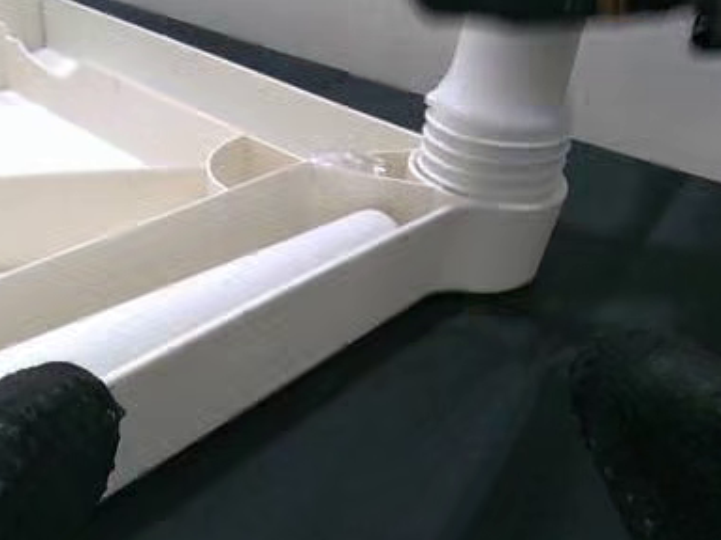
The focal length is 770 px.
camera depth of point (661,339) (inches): 3.4
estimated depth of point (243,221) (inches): 10.5
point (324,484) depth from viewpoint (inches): 8.2
